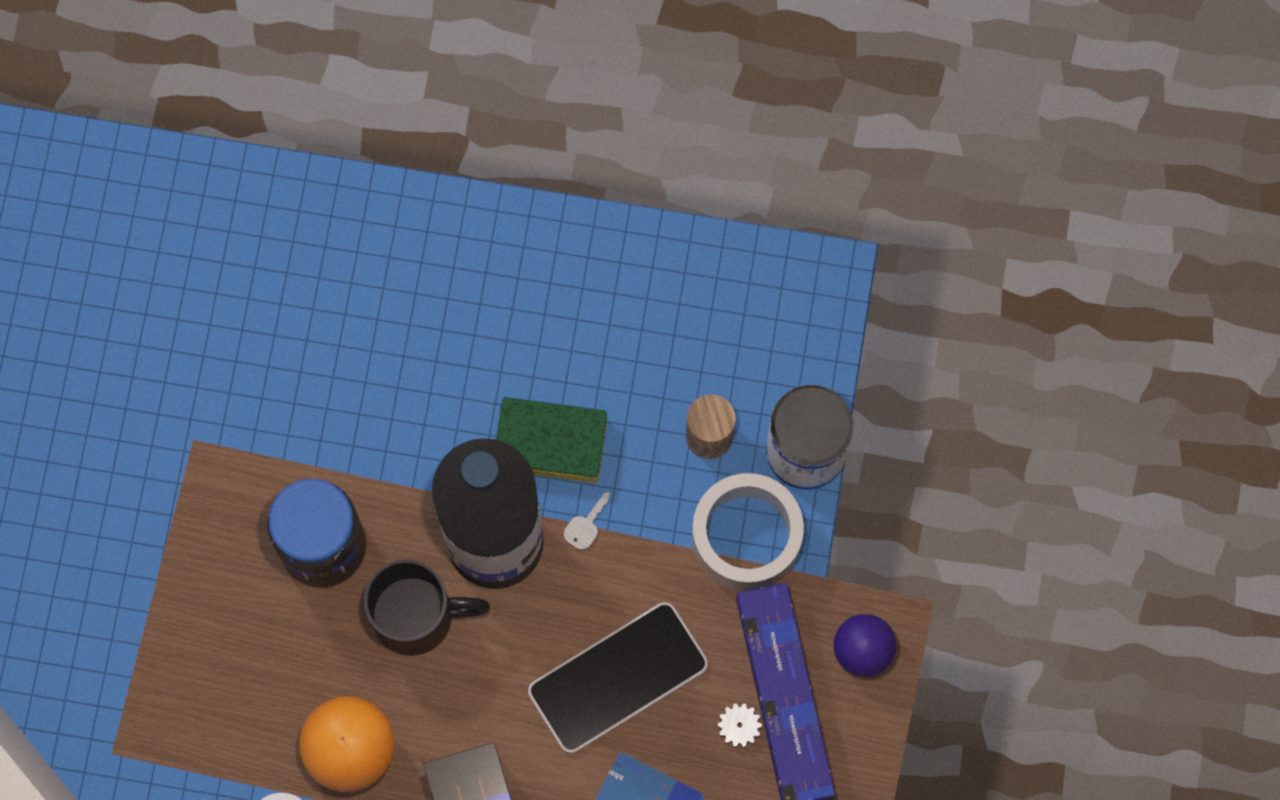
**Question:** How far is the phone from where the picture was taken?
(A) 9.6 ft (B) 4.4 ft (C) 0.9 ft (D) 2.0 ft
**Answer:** (A)

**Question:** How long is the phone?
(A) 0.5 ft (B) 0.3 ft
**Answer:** (A)

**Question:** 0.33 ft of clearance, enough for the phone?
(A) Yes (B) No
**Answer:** (A)

